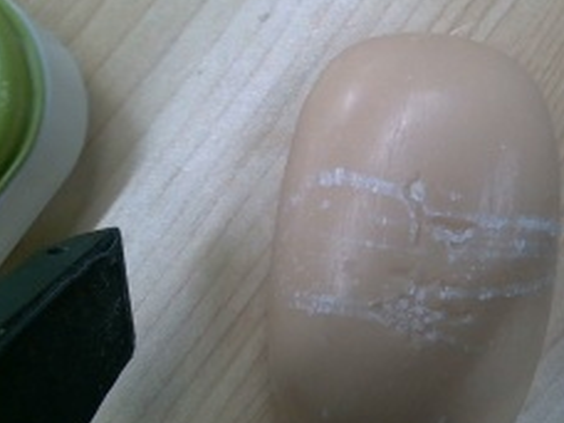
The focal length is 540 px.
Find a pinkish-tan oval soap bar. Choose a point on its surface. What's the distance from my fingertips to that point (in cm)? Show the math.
Where the fingertips would meet: pixel (387, 247), depth ≈ 11.2 cm
Pinkish-tan oval soap bar: pixel (416, 238), depth ≈ 10.0 cm
Forward = object depth − fingertip depth = 10.0 − 11.2 = -1.2 cm
Right of the fingertips ≈ 0.5 cm
Down from the fingertips ≈ -0.2 cm
Distance = √(forward² + right² + down²) = √((-1.2)² + 0.5² + (-0.2)²) = 1.3 cm
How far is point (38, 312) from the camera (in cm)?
6.6
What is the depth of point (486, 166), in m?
0.101
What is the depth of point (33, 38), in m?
0.095
